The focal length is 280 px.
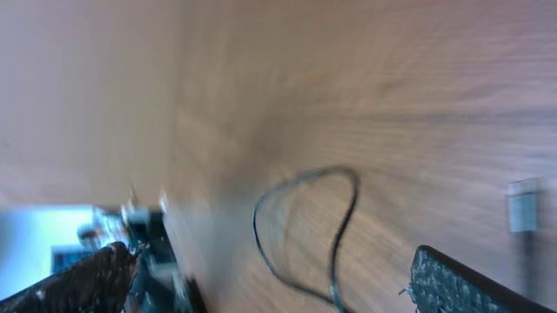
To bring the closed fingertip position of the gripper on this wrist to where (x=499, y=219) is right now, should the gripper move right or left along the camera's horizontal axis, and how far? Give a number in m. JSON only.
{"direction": "right", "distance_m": 0.138}

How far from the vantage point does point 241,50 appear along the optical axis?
534 millimetres

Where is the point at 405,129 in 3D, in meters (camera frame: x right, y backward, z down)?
(0.106, -0.233, -0.021)

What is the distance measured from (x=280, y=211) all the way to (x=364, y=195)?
0.473 ft

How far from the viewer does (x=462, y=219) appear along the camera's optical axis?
0.191 meters

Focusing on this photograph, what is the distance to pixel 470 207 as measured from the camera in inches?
7.38

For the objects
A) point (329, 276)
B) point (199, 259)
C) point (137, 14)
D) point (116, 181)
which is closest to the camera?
point (329, 276)

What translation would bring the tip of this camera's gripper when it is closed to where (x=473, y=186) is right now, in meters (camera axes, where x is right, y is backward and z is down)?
(0.132, -0.092, -0.014)

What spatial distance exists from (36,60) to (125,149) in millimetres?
327

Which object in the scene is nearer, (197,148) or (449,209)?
(449,209)

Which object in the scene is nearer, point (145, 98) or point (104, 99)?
point (104, 99)

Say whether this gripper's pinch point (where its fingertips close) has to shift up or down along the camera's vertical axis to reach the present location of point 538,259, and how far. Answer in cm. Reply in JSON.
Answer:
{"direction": "down", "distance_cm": 2.4}

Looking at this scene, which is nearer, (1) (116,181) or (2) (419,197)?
(2) (419,197)

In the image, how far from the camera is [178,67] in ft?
3.096

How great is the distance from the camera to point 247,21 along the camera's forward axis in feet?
1.707

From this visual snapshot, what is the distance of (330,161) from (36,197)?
94.0cm

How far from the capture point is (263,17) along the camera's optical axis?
1.538 feet

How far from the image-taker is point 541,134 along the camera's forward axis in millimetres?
160

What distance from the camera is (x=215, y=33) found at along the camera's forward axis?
2.220 feet

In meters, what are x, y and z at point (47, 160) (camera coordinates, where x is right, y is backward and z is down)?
(-0.672, -0.822, 0.016)

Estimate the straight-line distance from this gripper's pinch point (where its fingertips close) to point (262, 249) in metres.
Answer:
0.337

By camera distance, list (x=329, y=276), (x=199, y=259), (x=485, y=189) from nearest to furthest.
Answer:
(x=485, y=189)
(x=329, y=276)
(x=199, y=259)

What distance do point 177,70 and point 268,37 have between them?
1.966 feet

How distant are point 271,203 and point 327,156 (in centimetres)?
13.2

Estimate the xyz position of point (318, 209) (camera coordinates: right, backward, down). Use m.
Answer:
(0.047, -0.315, 0.060)

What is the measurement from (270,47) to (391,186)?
0.981 feet

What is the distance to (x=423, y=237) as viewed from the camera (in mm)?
213
